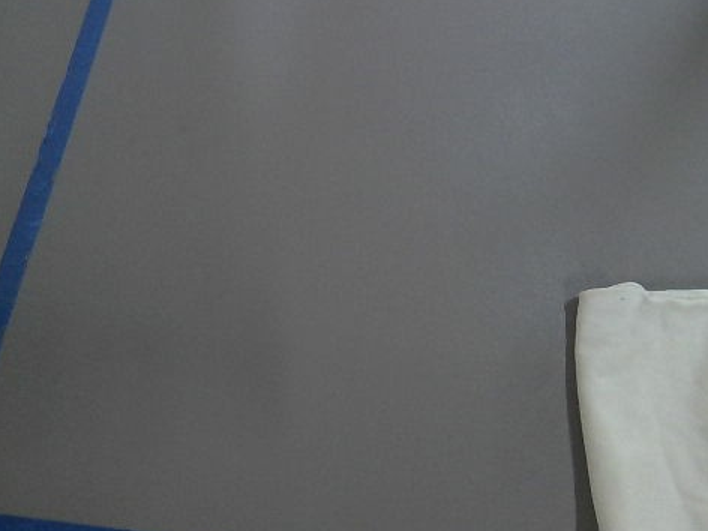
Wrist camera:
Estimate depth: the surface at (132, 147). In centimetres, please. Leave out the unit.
30.3
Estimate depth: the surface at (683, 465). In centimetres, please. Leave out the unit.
29.0
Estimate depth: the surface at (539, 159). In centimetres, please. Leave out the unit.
34.1
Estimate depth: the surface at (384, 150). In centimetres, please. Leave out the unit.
32.6
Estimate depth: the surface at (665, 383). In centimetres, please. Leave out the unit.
30.6
